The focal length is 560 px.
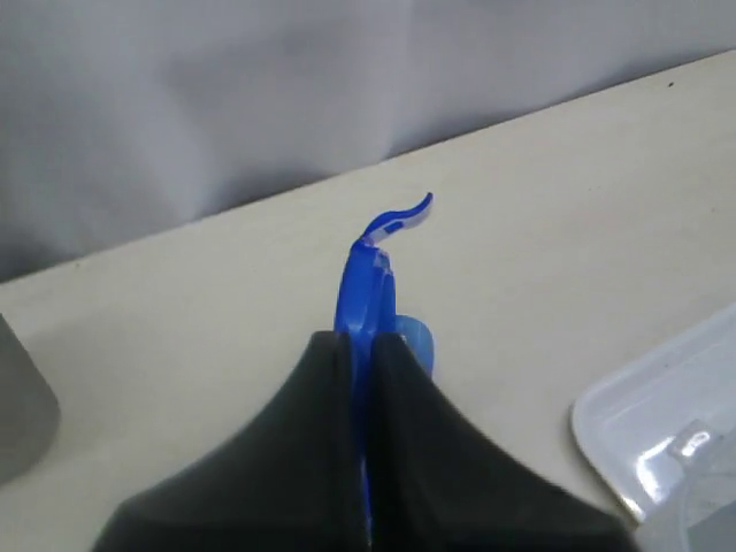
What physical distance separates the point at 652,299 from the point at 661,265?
0.035m

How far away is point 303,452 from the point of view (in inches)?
2.82

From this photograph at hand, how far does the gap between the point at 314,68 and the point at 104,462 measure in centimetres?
28.9

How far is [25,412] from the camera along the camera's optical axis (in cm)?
30.0

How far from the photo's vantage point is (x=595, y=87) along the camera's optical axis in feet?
1.852

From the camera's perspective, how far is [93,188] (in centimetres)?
39.6

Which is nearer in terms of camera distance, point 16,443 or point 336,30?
point 16,443

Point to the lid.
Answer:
(374,276)

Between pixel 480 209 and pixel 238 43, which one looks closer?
pixel 238 43

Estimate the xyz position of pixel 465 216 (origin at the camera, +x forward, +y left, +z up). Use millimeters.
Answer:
(450, -79, 27)

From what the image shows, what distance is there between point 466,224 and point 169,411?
0.822 ft

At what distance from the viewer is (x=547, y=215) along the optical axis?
45.0 cm

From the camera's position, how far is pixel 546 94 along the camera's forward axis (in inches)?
21.22

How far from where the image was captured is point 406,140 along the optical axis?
50.2 centimetres

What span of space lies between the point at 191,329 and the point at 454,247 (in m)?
0.199

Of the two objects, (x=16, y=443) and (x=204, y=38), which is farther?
(x=204, y=38)

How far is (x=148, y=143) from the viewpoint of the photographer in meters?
0.391

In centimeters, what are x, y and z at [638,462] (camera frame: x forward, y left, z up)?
(32.2, -15.4, -12.0)
